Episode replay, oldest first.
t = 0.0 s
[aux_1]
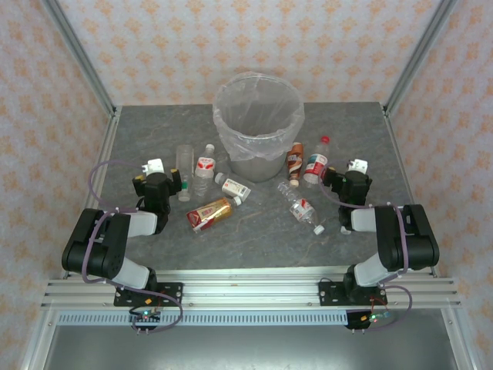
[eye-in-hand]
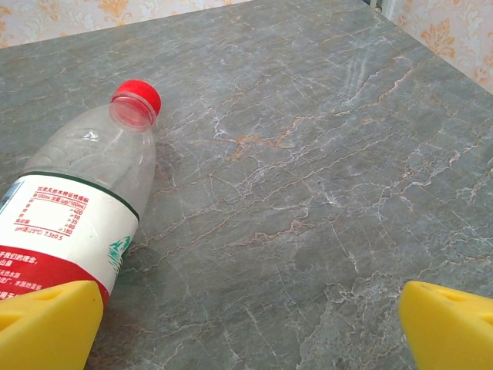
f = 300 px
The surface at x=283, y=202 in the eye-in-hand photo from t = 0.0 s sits nineteen centimetres from the camera.
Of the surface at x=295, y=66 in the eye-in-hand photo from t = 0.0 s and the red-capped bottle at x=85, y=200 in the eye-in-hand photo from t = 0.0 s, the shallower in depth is the red-capped bottle at x=85, y=200 in the eye-in-hand photo from t = 0.0 s.
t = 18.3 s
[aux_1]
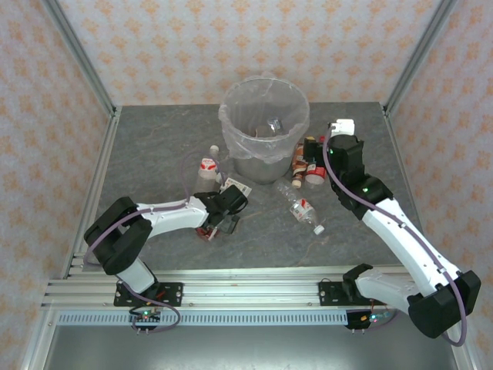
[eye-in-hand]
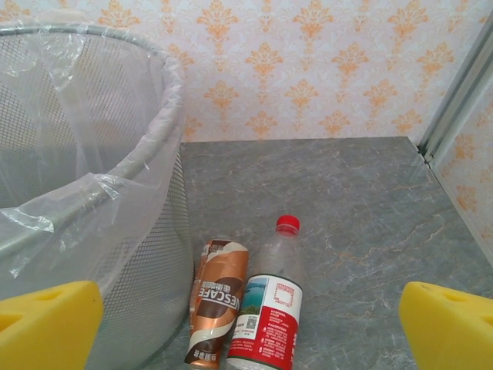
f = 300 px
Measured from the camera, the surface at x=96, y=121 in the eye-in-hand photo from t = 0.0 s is seventeen centimetres away.
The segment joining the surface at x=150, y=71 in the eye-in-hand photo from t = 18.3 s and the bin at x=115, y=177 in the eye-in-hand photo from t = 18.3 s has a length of thirteen centimetres.
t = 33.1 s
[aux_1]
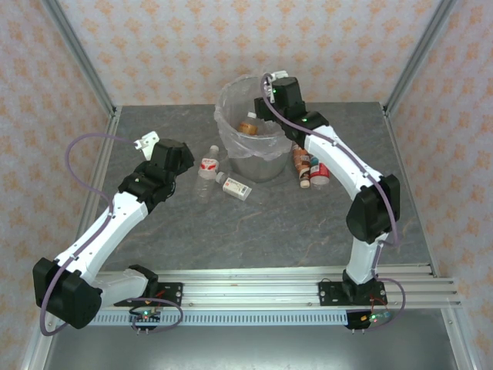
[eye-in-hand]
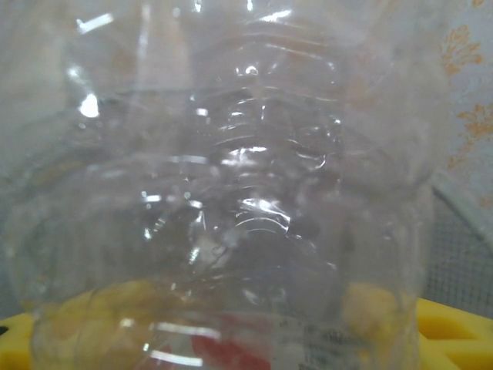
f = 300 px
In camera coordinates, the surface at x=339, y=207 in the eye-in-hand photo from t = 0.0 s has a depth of nineteen centimetres.
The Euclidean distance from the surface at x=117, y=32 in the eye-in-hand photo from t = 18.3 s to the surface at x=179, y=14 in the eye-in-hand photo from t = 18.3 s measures twenty centimetres.
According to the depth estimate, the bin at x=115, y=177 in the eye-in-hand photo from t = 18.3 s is fifteen centimetres from the camera.
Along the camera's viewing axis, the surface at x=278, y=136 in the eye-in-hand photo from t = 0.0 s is twenty-three centimetres out.
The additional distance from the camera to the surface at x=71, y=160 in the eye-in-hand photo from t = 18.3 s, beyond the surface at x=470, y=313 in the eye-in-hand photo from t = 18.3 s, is twenty-nine centimetres.
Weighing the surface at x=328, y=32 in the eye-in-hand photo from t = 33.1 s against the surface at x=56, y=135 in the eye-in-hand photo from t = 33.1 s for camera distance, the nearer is the surface at x=56, y=135 in the eye-in-hand photo from t = 33.1 s.
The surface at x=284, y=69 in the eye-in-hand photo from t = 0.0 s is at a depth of twenty-nine centimetres.
